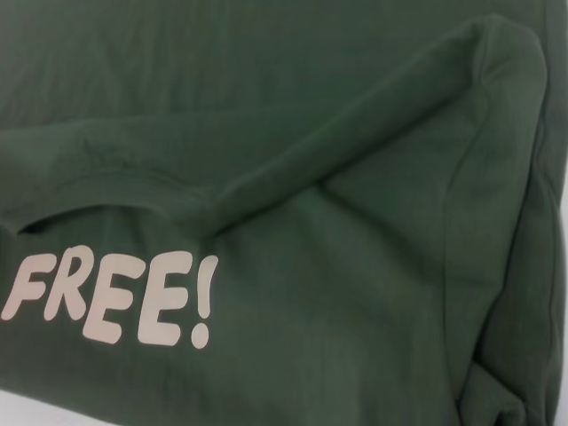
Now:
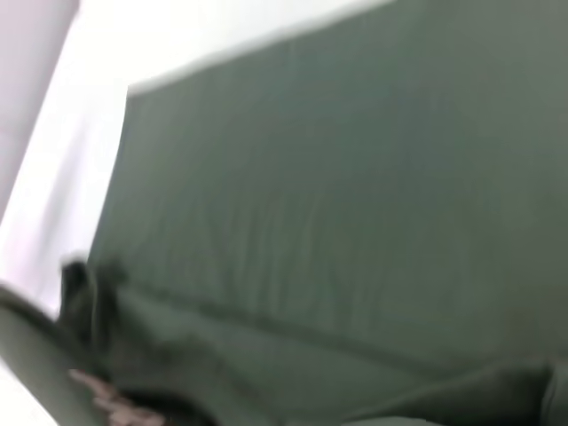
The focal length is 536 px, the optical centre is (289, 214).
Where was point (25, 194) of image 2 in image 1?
out of view
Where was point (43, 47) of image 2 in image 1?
out of view
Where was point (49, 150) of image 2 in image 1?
out of view
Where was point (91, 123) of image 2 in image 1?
out of view
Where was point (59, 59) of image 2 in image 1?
out of view
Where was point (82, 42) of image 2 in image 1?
out of view
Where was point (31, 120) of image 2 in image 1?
out of view
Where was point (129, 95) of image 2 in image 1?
out of view
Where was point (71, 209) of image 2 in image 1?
out of view
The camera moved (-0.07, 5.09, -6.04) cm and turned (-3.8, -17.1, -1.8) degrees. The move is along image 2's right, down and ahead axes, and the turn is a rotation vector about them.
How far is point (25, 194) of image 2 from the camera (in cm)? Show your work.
Match in image 1: out of view, so can't triangulate
Depth by eye ≈ 78.1 cm
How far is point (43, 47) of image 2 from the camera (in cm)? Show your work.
Match in image 1: out of view, so can't triangulate
Depth by eye ≈ 86.0 cm
